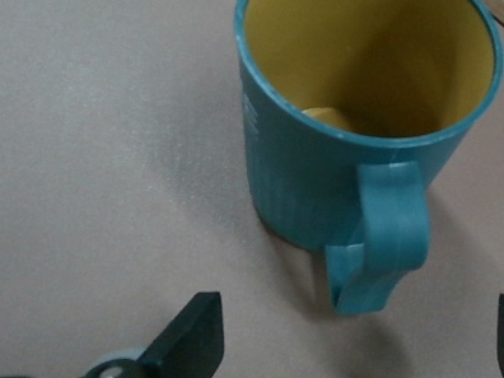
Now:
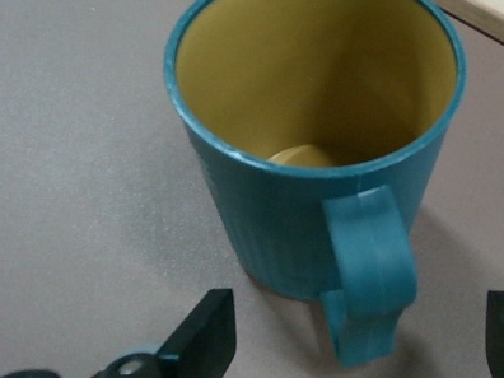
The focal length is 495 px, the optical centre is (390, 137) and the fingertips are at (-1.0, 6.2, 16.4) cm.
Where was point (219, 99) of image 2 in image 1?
[267, 52]
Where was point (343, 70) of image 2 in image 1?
[381, 46]
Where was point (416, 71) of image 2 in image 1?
[452, 62]
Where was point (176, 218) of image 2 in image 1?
[199, 153]
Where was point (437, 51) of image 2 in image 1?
[477, 48]
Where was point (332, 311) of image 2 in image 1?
[335, 264]
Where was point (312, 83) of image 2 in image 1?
[349, 52]
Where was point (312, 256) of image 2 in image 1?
[330, 212]
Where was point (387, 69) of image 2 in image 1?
[425, 54]
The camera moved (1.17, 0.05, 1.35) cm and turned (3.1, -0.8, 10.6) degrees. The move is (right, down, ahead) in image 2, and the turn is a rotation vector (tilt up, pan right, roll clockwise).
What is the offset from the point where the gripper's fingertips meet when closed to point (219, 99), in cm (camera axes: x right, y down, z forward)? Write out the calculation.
Same point in image 1: (267, 52)
Lens distortion: small
Corrected for the turn = (267, 52) rotated by (-3.1, 0.8, -10.6) degrees = (264, 103)
Parallax in x = 264 - 219 = 45 px
Pixels from centre = 264 - 390 = -126 px
Depth = (focal length × move right - pixels from centre × move ahead) / parallax = (495 × 1.17 - (-126) × 1.35) / 45 = (579.15 - (-170.1)) / 45 = 749.25 / 45 = 16.6 cm
Right of the camera = (x - centre x) × depth / focal length = (219 - 390) × 16.6 / 495 = -5.7 cm
Down from the camera = (y - centre y) × depth / focal length = (99 - 137) × 16.6 / 495 = -1.3 cm
Offset = (right, down, depth) - fingertips = (-5.7, -1.3, 16.6) - (-1.0, 6.2, 16.4) = (-4.7, -7.5, 0.2) cm
Between the fingers? no
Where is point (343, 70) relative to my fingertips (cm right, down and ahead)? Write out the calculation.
Same point in image 1: (381, 46)
Lens distortion: small
Corrected for the turn = (381, 46) rotated by (-3.1, 0.8, -10.6) degrees = (374, 76)
Parallax in x = 374 - 343 = 31 px
Pixels from centre = 374 - 390 = -16 px
Depth = (focal length × move right - pixels from centre × move ahead) / parallax = (495 × 1.17 - (-16) × 1.35) / 31 = (579.15 - (-21.6)) / 31 = 600.75 / 31 = 19.4 cm
Right of the camera = (x - centre x) × depth / focal length = (343 - 390) × 19.4 / 495 = -1.8 cm
Down from the camera = (y - centre y) × depth / focal length = (70 - 137) × 19.4 / 495 = -2.6 cm
Offset = (right, down, depth) - fingertips = (-1.8, -2.6, 19.4) - (-1.0, 6.2, 16.4) = (-0.8, -8.8, 3.0) cm
Between the fingers? no
